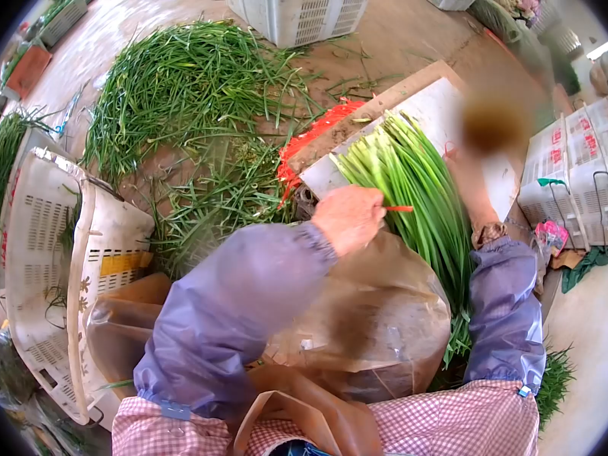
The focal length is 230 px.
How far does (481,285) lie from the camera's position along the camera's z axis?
0.863 ft

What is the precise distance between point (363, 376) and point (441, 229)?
0.245m

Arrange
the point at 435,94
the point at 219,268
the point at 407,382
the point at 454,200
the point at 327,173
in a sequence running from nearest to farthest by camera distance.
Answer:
1. the point at 219,268
2. the point at 407,382
3. the point at 454,200
4. the point at 327,173
5. the point at 435,94

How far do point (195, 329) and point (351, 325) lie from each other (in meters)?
0.208

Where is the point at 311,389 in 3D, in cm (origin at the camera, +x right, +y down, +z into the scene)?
(0.8, 18.4, 21.9)

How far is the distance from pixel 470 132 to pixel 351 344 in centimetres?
52.1

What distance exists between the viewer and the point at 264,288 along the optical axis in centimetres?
21.2

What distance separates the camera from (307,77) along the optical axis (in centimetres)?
73.8

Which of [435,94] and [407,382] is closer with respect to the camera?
[407,382]

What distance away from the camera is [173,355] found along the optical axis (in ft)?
0.585

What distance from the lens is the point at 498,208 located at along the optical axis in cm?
39.3

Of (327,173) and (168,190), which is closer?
(327,173)

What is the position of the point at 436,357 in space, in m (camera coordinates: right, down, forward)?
(0.169, 0.165, 0.229)

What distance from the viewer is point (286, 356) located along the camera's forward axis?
430 mm

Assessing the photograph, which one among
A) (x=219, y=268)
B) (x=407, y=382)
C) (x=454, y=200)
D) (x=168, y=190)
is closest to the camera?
(x=219, y=268)

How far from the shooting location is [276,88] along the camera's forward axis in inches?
27.76

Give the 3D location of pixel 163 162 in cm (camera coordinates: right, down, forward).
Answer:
(-47.6, -22.0, 66.0)

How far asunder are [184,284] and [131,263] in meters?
0.484

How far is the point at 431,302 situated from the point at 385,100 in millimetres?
379

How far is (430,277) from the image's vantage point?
28.7 centimetres

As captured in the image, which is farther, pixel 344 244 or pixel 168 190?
pixel 168 190

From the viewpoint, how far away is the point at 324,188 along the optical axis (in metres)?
0.358

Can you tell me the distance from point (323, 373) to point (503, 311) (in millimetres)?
283
